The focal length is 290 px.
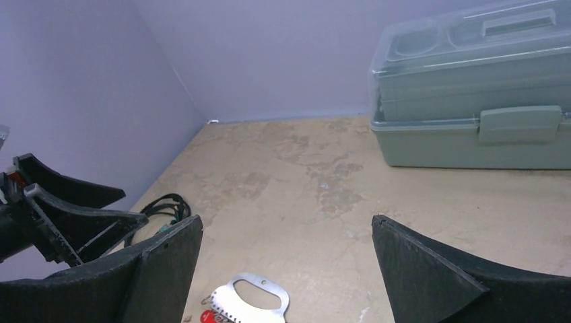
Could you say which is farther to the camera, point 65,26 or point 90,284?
point 65,26

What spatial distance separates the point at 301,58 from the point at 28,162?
0.580m

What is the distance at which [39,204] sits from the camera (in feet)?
0.889

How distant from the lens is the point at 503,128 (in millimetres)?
415

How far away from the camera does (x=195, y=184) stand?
0.775 meters

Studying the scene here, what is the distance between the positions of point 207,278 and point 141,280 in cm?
49.6

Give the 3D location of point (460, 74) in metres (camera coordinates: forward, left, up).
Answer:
(0.413, -0.241, 0.130)

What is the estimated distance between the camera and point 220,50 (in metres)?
0.813

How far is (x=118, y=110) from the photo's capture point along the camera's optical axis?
2.613 ft

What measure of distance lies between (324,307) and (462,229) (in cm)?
24.0

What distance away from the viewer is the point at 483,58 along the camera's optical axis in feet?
1.287

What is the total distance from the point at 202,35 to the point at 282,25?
0.252m

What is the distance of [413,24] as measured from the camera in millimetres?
531

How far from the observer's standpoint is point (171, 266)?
0.109 metres

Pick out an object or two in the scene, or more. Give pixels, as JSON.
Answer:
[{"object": "keyring", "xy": [250, 299]}]

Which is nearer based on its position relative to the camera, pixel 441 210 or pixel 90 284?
pixel 90 284

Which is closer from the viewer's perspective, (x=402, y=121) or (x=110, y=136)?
(x=402, y=121)

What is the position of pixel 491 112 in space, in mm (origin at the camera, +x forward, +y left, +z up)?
(411, -285, 76)
